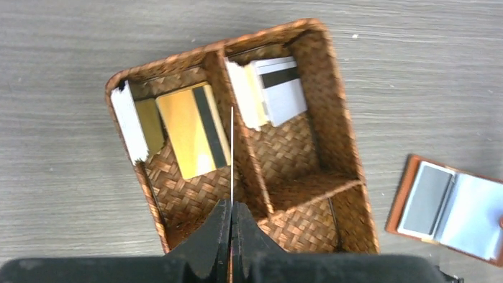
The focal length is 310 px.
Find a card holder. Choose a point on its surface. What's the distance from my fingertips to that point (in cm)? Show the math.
Where the fingertips would meet: pixel (228, 205), depth ≈ 14.9 cm
Card holder: pixel (440, 211), depth ≈ 40.7 cm
Ahead = object depth - fingertip depth = 40.7 - 14.9 = 25.8 cm
Right of the fingertips ≈ 27.4 cm
Down from the fingertips ≈ 4.0 cm
Straight-line distance = sqrt(ahead^2 + right^2 + down^2) = sqrt(25.8^2 + 27.4^2 + 4.0^2) = 37.8 cm
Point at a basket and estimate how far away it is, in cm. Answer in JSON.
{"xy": [299, 186], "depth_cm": 32.8}
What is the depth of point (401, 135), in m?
0.387
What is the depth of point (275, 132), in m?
0.345
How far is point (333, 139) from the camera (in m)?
0.316
